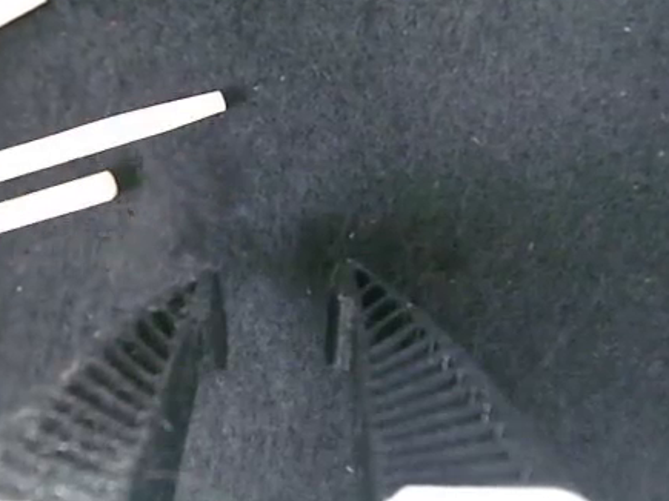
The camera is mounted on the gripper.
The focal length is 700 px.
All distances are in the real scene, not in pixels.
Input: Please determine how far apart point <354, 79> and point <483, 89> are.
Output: 2.5 cm
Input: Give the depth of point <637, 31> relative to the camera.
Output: 13.4 cm
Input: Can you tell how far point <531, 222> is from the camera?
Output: 14.0 cm
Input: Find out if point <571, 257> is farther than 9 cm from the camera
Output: yes
